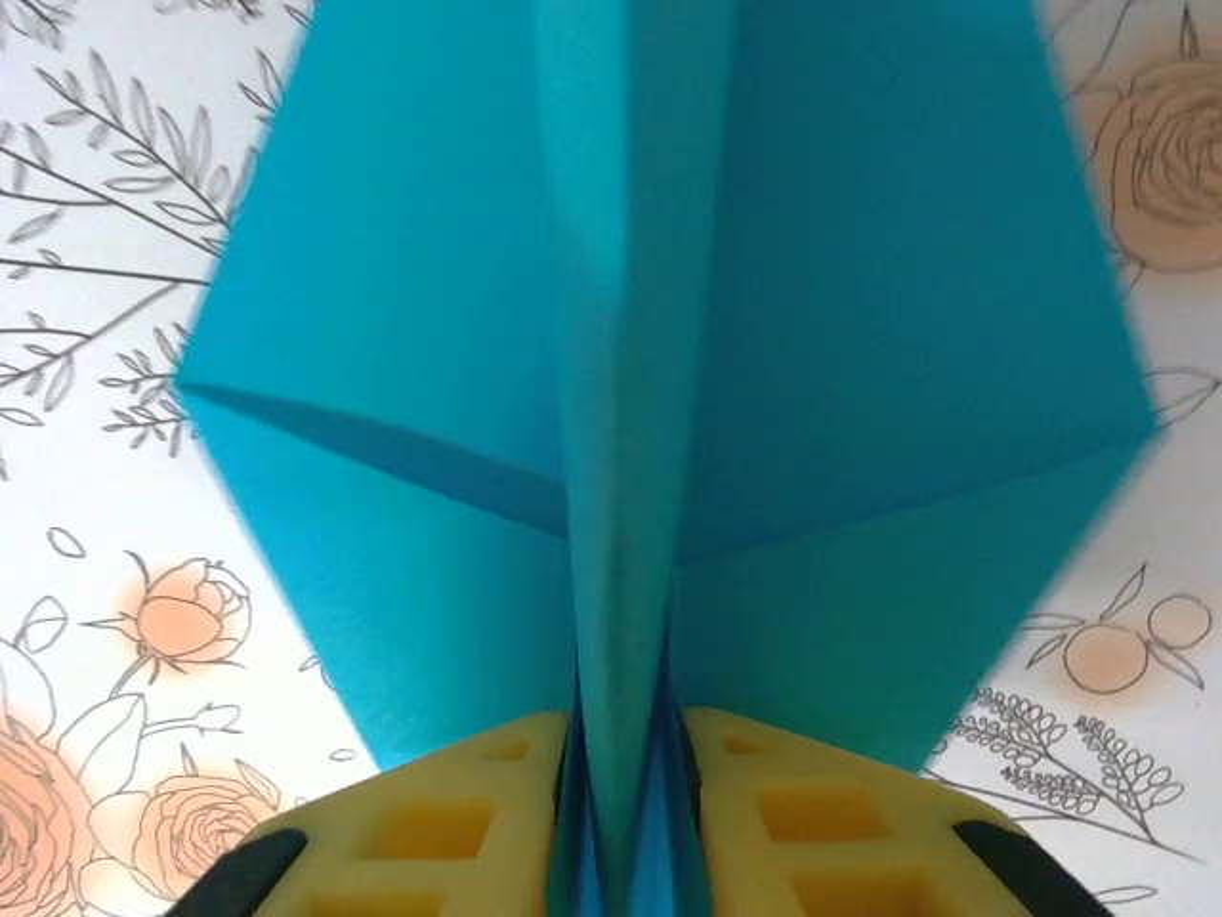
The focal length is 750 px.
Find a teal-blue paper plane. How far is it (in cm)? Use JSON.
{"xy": [631, 319], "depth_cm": 10.0}
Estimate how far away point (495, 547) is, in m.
0.107
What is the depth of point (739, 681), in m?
0.107
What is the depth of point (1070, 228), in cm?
9.5
